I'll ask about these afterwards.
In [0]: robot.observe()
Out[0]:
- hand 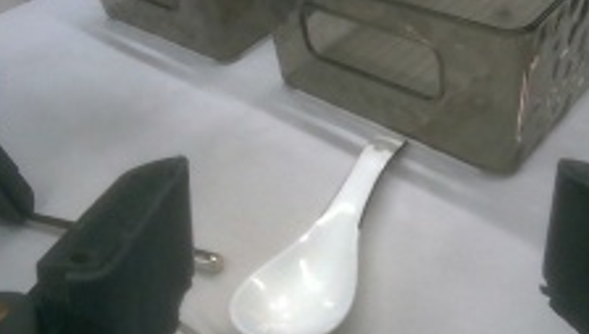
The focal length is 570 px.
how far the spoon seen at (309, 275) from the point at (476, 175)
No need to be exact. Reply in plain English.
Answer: The distance of the spoon seen at (309, 275) from the point at (476, 175) is about 9 centimeters.
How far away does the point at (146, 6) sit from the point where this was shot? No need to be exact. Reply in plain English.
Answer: Looking through the camera, the point at (146, 6) is about 39 centimeters away.
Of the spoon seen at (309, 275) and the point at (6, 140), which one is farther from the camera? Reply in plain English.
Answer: Depth comparison of the point at (6, 140) and the spoon seen at (309, 275): the farther is the point at (6, 140).
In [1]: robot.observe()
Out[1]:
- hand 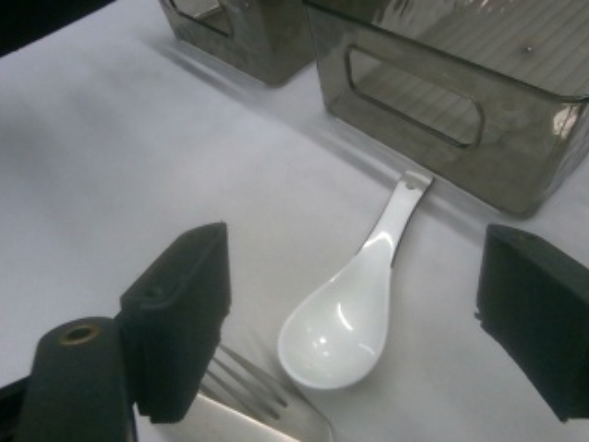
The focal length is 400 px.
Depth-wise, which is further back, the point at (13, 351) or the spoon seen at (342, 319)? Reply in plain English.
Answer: Between the point at (13, 351) and the spoon seen at (342, 319), the greater distance from the camera belongs to the point at (13, 351).
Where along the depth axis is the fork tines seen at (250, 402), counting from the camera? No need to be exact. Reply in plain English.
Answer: The distance between the camera and the fork tines seen at (250, 402) comes out to 17 centimeters.
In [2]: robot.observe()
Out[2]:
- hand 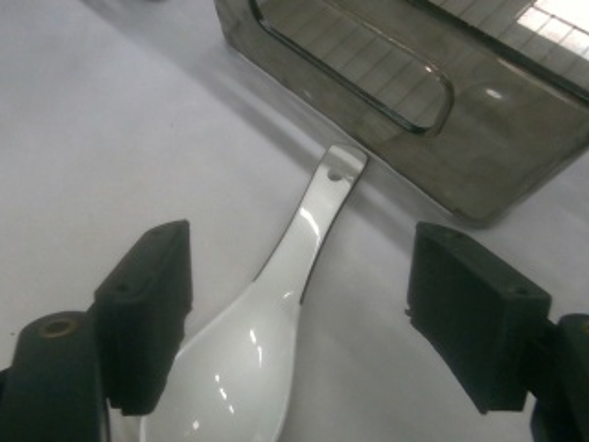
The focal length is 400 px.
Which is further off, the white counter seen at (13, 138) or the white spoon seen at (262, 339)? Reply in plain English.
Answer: Comparing the white counter seen at (13, 138) with the white spoon seen at (262, 339), the object at greater depth is the white counter.
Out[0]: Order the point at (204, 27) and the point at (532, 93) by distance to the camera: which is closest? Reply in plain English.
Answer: Of the point at (204, 27) and the point at (532, 93), nearest the camera position is the point at (532, 93).
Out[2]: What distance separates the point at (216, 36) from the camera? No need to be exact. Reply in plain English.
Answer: The point at (216, 36) is at a depth of 20 centimeters.
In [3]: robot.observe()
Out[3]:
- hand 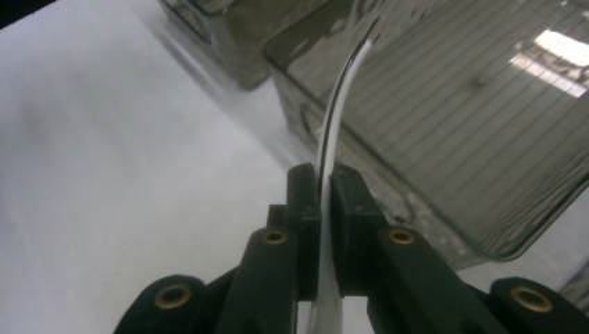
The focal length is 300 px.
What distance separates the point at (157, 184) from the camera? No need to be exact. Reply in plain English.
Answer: The camera sees the point at (157, 184) at a depth of 23 centimeters.
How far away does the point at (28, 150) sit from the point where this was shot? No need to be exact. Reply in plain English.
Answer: From the lens, the point at (28, 150) is about 26 centimeters away.
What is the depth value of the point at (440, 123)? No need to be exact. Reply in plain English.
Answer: The photo places the point at (440, 123) at a depth of 22 centimeters.
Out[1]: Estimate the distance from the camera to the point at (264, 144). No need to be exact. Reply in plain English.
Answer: The point at (264, 144) sits 27 centimeters from the camera.
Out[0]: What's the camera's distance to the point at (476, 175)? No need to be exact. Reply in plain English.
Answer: The depth of the point at (476, 175) is 26 centimeters.
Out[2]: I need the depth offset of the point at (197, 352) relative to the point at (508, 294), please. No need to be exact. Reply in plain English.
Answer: Along the depth axis, the point at (197, 352) lies beyond the point at (508, 294) by 6 centimeters.
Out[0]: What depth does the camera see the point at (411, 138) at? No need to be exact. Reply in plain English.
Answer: The depth at the point at (411, 138) is 28 centimeters.
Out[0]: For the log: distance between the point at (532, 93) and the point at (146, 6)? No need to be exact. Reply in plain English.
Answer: The point at (146, 6) lies at a distance from the point at (532, 93) of about 27 centimeters.
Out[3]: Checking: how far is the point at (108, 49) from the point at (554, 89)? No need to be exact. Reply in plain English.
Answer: The 3D distance between the point at (108, 49) and the point at (554, 89) comes to 39 centimeters.
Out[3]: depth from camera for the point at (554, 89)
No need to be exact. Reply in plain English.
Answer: The z-distance from the camera to the point at (554, 89) is 21 centimeters.
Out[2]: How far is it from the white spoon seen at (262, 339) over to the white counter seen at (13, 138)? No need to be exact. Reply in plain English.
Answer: The distance from the white spoon seen at (262, 339) to the white counter seen at (13, 138) is 15 centimeters.
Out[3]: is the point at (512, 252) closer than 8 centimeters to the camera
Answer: no
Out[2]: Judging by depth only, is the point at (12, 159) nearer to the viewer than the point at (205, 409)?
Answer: no
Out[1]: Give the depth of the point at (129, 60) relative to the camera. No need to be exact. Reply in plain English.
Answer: Looking through the camera, the point at (129, 60) is about 37 centimeters away.
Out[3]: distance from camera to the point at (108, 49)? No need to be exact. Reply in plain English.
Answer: The depth of the point at (108, 49) is 30 centimeters.
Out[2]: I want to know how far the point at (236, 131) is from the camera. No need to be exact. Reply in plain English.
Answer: Looking through the camera, the point at (236, 131) is about 18 centimeters away.
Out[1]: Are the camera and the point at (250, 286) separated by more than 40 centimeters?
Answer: no
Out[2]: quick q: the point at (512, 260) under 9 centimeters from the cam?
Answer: no
